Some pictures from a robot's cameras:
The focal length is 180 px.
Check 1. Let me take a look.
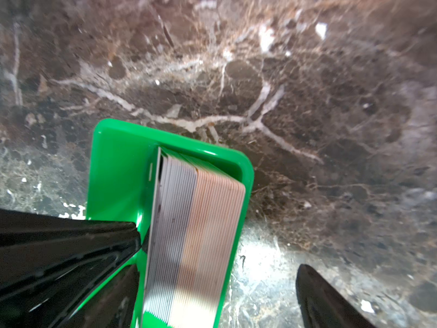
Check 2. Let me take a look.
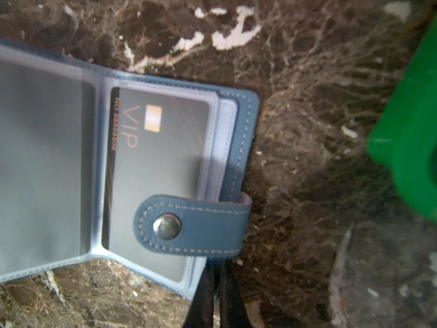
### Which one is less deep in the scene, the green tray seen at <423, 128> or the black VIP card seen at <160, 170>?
The green tray

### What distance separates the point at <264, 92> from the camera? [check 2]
3.2 inches

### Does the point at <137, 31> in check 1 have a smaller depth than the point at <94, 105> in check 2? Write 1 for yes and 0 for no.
0

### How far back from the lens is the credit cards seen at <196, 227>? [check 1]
3.6 inches

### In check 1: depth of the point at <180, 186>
3.6 inches

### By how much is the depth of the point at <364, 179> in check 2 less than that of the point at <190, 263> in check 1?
0.8 inches

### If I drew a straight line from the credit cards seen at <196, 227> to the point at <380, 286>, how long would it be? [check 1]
4.6 inches

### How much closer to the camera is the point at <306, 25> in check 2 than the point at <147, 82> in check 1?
2.7 inches

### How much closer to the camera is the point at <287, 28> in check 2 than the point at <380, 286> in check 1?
1.3 inches

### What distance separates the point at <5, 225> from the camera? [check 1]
3.2 inches

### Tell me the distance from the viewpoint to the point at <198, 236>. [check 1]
3.6 inches

